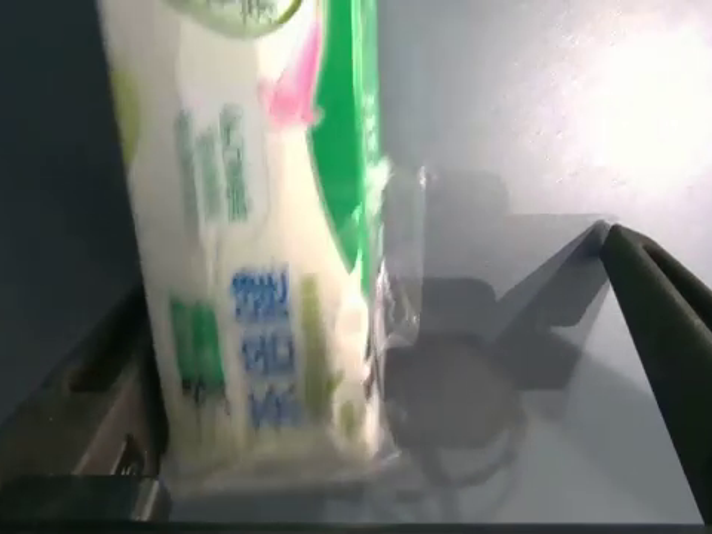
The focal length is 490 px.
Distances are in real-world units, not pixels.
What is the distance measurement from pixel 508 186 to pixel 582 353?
0.172 feet

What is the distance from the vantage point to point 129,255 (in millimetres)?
128

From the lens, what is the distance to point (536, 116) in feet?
0.368

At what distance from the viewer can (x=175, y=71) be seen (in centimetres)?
6.6

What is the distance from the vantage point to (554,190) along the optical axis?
0.385ft

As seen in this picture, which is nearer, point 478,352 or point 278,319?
point 278,319

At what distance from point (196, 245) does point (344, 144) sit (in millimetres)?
26

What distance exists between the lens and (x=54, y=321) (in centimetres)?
13.2

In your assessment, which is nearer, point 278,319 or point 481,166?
point 278,319

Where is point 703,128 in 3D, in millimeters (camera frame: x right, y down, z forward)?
(84, -33, 113)

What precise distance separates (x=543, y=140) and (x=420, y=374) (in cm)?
6.8

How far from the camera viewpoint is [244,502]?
13.9 cm

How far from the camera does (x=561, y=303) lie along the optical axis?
0.126 meters

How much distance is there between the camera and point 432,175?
0.380ft

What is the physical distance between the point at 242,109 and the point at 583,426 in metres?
0.128

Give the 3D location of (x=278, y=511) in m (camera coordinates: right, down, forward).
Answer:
(-0.023, 0.072, 0.142)

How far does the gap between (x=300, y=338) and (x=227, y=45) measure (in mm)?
43

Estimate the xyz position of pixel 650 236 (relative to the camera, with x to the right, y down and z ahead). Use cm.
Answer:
(7.5, -0.8, 12.0)

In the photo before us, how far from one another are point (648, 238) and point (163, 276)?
0.346 ft

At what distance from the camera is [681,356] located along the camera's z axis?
8.9 centimetres
